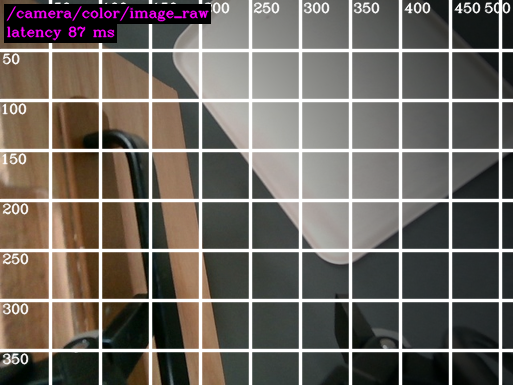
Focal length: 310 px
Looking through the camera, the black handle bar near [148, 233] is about 14.4 cm away.
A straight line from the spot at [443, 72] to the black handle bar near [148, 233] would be 35.5 cm long.
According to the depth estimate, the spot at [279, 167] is 39.6 cm from the camera.
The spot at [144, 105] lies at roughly 24.2 cm from the camera.
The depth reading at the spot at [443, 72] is 33.9 cm.
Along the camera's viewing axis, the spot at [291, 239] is 39.3 cm out.
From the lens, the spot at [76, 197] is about 14.8 cm away.
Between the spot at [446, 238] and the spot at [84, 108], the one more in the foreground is the spot at [84, 108].
